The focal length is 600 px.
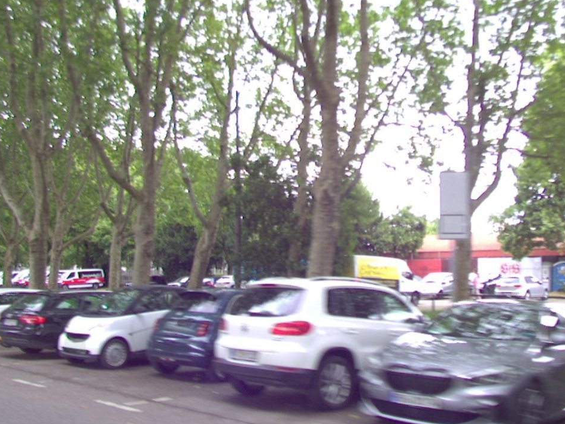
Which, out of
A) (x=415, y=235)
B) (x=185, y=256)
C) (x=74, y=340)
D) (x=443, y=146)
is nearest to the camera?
(x=74, y=340)

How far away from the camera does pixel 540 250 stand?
41.1 meters

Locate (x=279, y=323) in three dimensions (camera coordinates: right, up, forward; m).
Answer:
(-0.04, -1.31, 7.14)

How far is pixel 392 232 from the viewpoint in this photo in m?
45.8

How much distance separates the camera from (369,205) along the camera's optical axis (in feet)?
81.2

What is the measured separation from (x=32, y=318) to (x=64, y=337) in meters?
1.10

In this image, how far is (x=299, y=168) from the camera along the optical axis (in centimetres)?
2382

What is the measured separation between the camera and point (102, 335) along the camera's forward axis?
35.5ft

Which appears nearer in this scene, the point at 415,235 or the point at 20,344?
the point at 20,344

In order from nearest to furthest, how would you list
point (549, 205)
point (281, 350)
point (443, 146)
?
point (281, 350) < point (443, 146) < point (549, 205)

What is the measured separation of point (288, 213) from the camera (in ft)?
76.7

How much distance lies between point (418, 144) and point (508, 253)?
40.4 ft

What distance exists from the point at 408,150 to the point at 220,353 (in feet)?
67.3

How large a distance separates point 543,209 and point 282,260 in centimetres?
1862

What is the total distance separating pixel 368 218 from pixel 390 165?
6553mm

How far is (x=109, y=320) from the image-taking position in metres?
11.0

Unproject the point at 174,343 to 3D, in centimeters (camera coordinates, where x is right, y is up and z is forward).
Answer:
(-173, -205, 953)

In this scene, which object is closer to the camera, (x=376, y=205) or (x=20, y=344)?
(x=20, y=344)

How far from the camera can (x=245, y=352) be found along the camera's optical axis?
24.0 ft

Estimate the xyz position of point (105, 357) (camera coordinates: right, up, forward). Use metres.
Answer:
(-3.18, -2.55, 10.72)

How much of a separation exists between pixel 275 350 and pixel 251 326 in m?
0.46

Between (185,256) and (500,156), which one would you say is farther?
(185,256)

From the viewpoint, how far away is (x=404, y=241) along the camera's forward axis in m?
45.1
